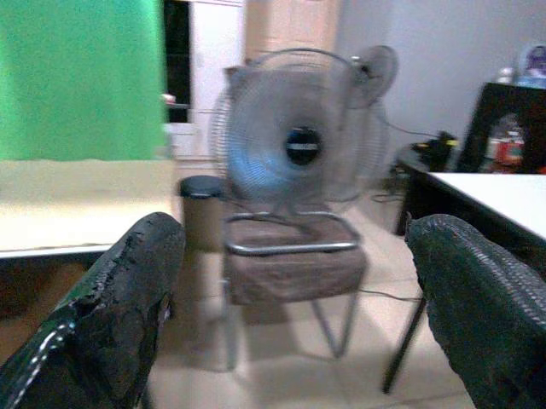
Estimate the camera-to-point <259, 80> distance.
78.5 cm
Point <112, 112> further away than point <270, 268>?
no
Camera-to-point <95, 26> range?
56.9 cm
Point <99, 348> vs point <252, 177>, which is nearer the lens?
point <99, 348>
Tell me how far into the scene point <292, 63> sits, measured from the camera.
78.6 cm
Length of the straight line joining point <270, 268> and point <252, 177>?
22.4 cm
